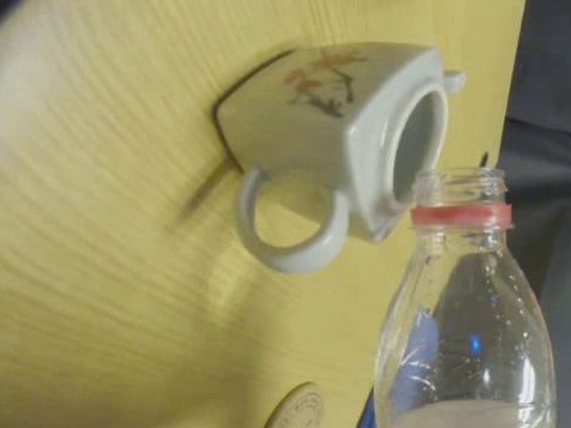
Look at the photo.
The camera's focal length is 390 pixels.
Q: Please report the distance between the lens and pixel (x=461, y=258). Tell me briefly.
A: Pixel (x=461, y=258) lies at roughly 99 millimeters from the camera.
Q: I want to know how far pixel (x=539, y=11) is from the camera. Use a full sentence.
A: From where the picture was taken, pixel (x=539, y=11) is about 650 millimeters away.
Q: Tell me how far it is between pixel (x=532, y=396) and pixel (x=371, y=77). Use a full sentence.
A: A straight line from pixel (x=532, y=396) to pixel (x=371, y=77) would be 132 millimeters long.
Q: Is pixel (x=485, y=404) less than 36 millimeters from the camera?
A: nope
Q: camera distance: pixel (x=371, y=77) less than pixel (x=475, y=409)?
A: nope
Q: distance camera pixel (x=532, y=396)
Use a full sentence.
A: As far as I can tell, pixel (x=532, y=396) is 79 millimeters from the camera.
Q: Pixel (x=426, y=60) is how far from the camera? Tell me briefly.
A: Pixel (x=426, y=60) has a depth from the camera of 142 millimeters.
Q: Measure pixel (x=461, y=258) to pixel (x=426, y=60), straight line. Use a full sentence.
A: A straight line from pixel (x=461, y=258) to pixel (x=426, y=60) would be 98 millimeters long.
